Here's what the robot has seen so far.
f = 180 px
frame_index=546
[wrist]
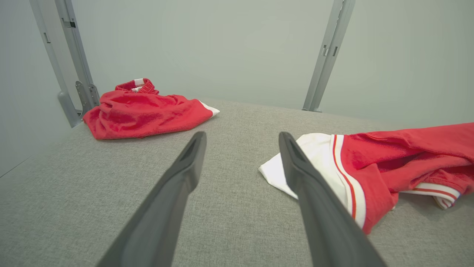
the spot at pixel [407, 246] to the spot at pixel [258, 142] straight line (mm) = 223
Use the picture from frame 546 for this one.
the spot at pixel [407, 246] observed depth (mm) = 187
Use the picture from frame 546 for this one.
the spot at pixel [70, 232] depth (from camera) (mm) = 171
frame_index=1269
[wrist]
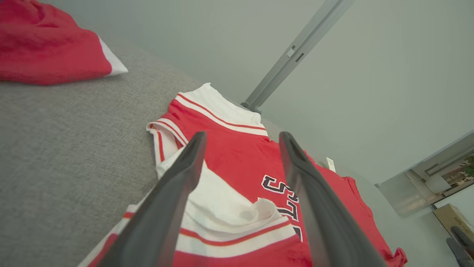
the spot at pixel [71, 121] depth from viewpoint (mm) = 143
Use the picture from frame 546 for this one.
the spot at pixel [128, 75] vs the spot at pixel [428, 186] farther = spot at pixel [128, 75]
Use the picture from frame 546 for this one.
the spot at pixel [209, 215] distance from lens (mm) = 198
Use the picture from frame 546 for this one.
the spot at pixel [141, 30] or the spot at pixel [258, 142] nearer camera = spot at pixel [258, 142]
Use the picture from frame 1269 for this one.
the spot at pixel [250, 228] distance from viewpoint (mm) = 156
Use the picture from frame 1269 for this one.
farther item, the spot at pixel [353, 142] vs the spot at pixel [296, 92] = spot at pixel [353, 142]
